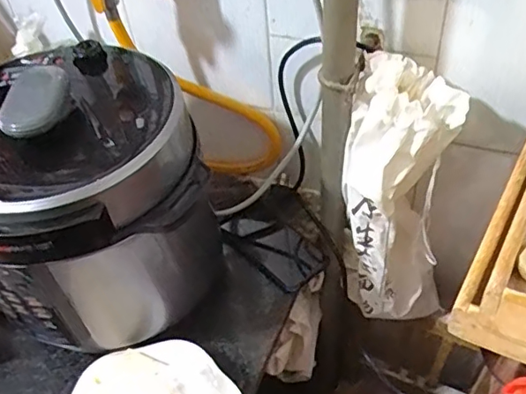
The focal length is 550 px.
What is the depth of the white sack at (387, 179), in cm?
68.0
